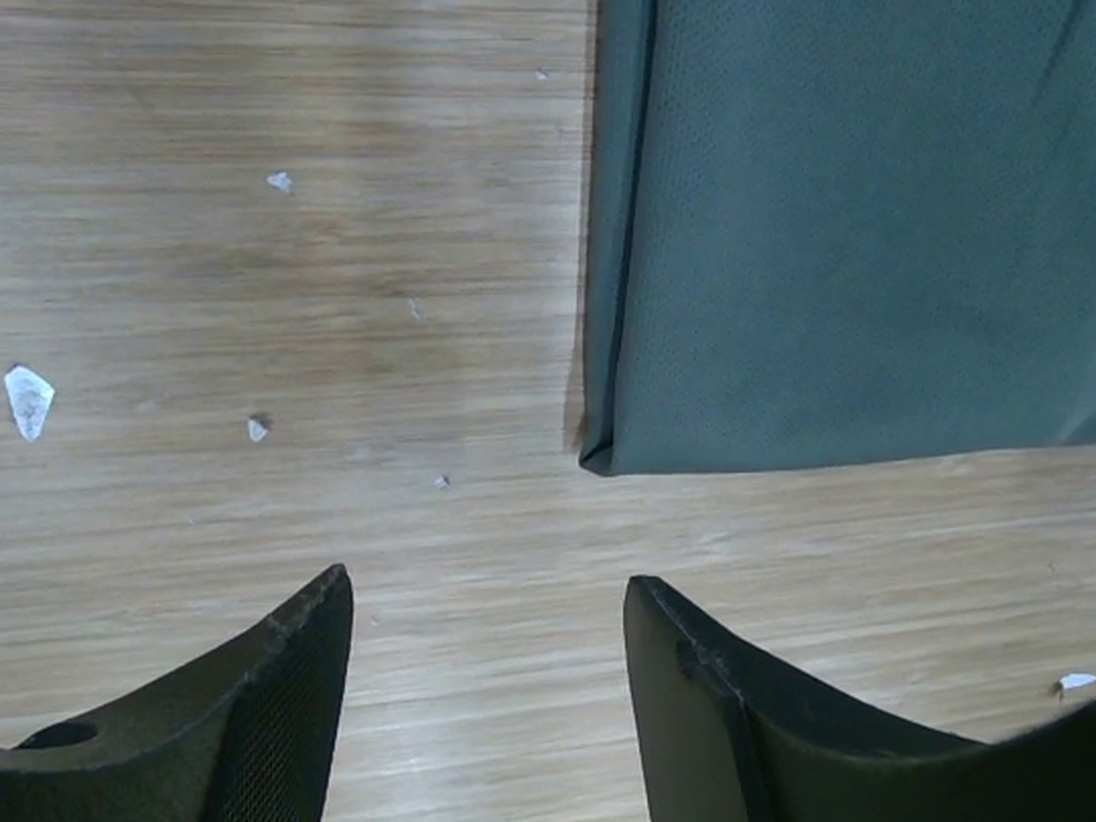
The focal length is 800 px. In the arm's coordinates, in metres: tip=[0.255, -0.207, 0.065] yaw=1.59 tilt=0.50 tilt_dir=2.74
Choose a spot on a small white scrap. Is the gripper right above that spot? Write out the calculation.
Small white scrap: at (29, 390)
Spot straight below the gripper: (446, 477)
Error right in the picture ≈ -0.088 m
Error up in the picture ≈ 0.029 m
Picture right, in the arm's axes = (cos(yaw), sin(yaw)) = (cos(1.59), sin(1.59)) = (-0.019, 1.000)
Picture up, in the arm's axes = (-sin(yaw), cos(yaw)) = (-1.000, -0.019)
Move = error right · picture right + error up · picture up = -0.088 · (-0.019, 1.000) + 0.029 · (-1.000, -0.019) = (-0.027, -0.089) m
Goal = tip + move = (0.255, -0.207) + (-0.027, -0.089) = (0.228, -0.296) m
Distance to move = √((-0.027)² + (-0.089)²) = 0.093 m
Lined up (within 0.02 m)? 0.093 ≥ 0.02, so no
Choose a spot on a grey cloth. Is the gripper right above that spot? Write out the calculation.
Grey cloth: at (877, 212)
Spot straight below the gripper: (446, 477)
Error right in the picture ≈ 0.104 m
Error up in the picture ≈ 0.062 m
Picture right, in the arm's axes = (cos(yaw), sin(yaw)) = (cos(1.59), sin(1.59)) = (-0.019, 1.000)
Picture up, in the arm's axes = (-sin(yaw), cos(yaw)) = (-1.000, -0.019)
Move = error right · picture right + error up · picture up = 0.104 · (-0.019, 1.000) + 0.062 · (-1.000, -0.019) = (-0.064, 0.103) m
Goal = tip + move = (0.255, -0.207) + (-0.064, 0.103) = (0.191, -0.104) m
Distance to move = √((-0.064)² + 0.103²) = 0.121 m
Lined up (within 0.02 m)? 0.121 ≥ 0.02, so no
